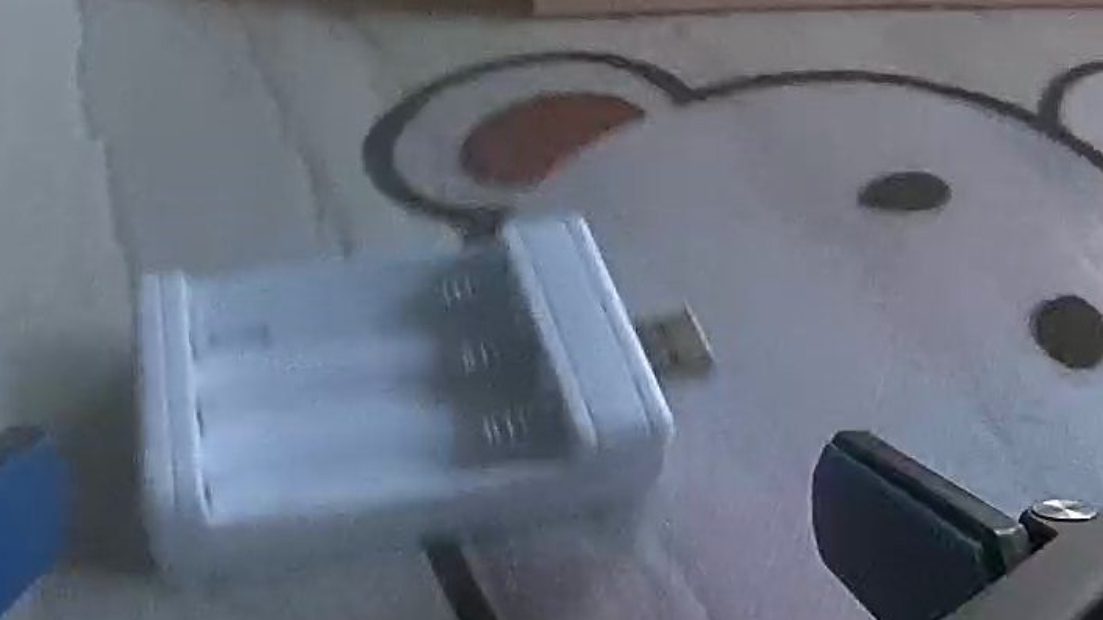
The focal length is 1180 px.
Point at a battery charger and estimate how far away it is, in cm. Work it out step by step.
Position in the image: (392, 383)
Endpoints: (139, 435), (647, 354)
Span in pixels = sqrt((647 - 139)**2 + (435 - 354)**2) = 514 px
True span ~ 7.5 cm
Depth = focal length * true span / span in pixels = 1180 * 7.5 / 514 = 17.2 cm
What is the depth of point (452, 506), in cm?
16.4
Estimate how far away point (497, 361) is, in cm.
17.8
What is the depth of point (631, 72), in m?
0.27
